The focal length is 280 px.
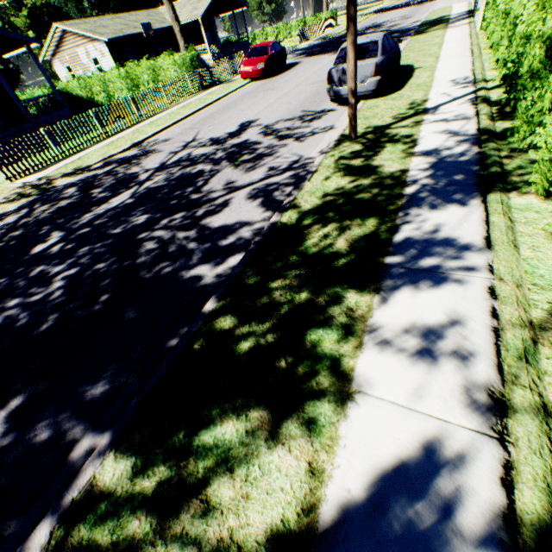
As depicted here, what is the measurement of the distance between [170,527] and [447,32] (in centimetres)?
2428

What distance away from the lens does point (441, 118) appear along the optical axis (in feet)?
22.7

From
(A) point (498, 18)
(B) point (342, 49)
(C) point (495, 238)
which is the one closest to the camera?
(C) point (495, 238)

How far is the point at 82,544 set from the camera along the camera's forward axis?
84.3 inches

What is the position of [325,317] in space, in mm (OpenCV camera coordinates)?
(580, 489, 3229)

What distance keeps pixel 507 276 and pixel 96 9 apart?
67.8m

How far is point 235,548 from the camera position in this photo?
1.95 m

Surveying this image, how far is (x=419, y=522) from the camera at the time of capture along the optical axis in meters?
1.87

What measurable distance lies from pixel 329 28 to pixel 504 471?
49.8 meters

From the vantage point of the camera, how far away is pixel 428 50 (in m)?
13.5

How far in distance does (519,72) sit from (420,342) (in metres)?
7.06

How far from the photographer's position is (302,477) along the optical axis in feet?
7.12

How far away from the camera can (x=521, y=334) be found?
2641 mm

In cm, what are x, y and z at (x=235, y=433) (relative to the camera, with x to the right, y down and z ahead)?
(-36, 143, 250)

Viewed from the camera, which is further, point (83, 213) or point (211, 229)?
point (83, 213)

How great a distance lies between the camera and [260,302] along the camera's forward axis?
3615mm

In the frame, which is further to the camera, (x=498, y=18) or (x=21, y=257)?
(x=498, y=18)

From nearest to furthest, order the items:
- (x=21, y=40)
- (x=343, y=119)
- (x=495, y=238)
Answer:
(x=495, y=238) → (x=343, y=119) → (x=21, y=40)

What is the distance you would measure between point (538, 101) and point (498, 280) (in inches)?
141

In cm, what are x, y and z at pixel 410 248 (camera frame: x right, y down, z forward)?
(185, -37, 378)

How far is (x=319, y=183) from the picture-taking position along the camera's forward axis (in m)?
5.70

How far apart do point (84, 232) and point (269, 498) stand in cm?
678

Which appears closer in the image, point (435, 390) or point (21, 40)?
point (435, 390)
